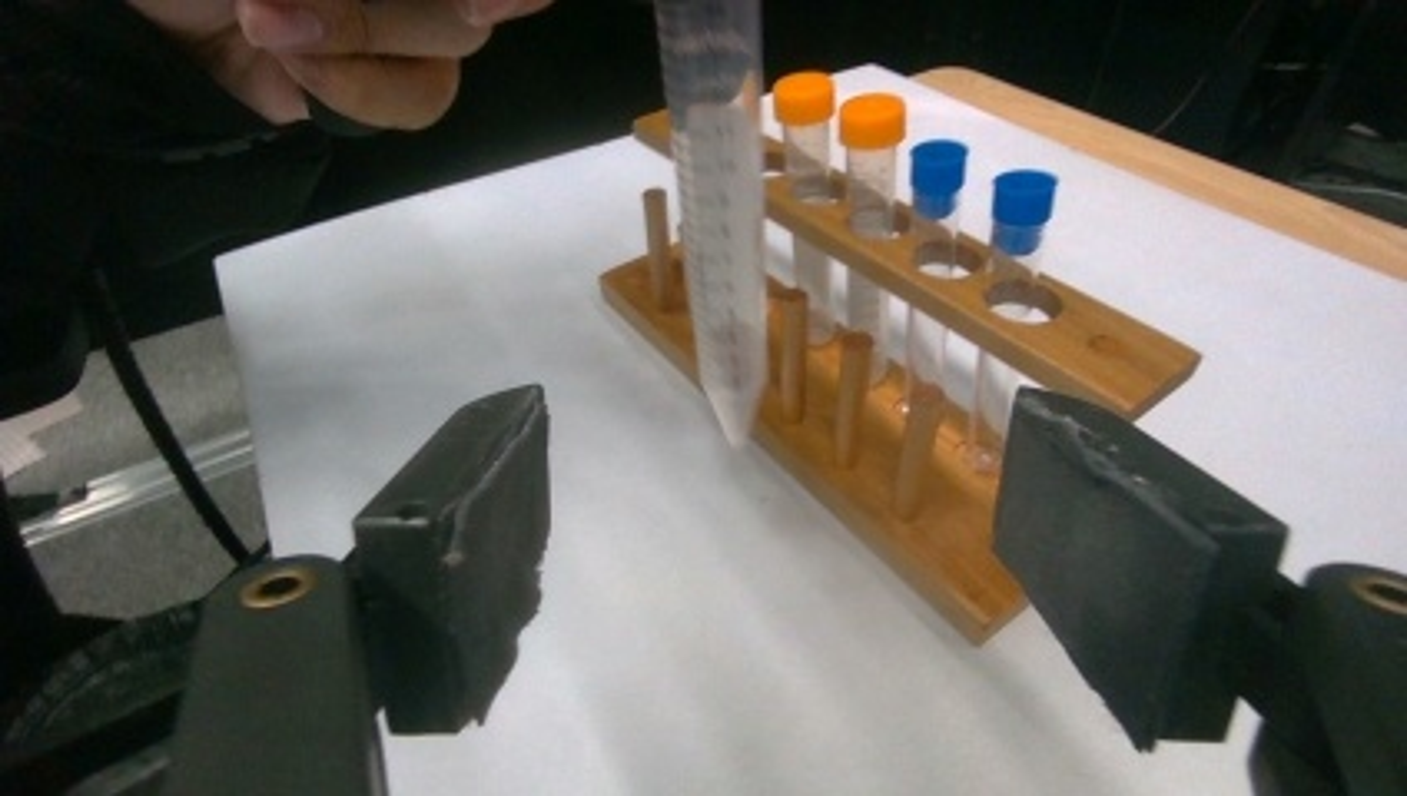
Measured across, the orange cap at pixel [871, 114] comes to 1.9 centimeters.
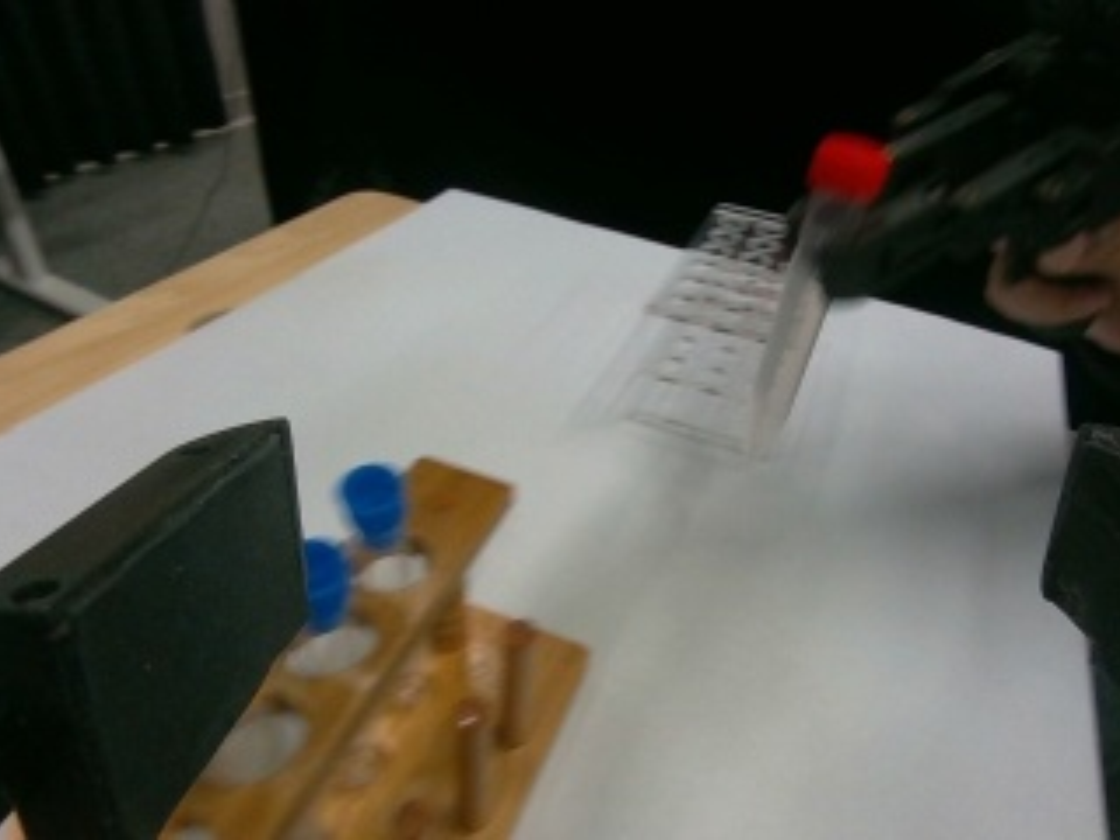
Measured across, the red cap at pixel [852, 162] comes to 2.1 centimeters.
